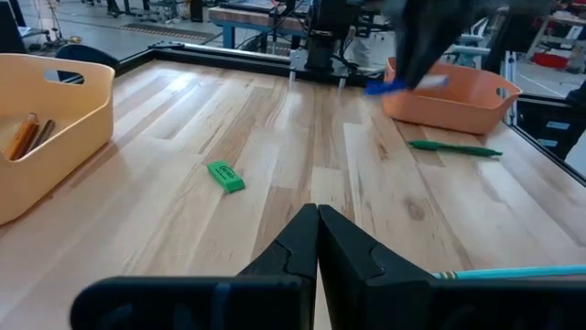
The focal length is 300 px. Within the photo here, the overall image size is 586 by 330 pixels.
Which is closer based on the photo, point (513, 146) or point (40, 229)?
point (40, 229)

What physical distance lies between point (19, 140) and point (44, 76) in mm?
82

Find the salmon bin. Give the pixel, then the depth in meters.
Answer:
(454,92), 0.572 meters

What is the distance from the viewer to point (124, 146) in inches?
13.51

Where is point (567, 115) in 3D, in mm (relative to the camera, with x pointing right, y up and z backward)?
(579, 110, -624)

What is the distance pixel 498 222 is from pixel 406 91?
24.1cm

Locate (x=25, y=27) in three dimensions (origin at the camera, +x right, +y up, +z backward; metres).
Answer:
(-2.932, 1.516, -3.196)

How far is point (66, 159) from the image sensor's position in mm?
270

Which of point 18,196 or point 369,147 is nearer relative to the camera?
point 18,196

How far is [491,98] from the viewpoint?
513mm

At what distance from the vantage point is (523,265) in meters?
0.255

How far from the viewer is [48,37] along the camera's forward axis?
3.304 m

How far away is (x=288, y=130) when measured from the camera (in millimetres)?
425

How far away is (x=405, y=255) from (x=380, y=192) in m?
0.086

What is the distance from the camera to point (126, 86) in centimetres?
49.7

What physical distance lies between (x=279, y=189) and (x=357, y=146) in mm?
154

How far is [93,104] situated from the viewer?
349 millimetres

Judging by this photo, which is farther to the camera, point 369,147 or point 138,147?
point 369,147
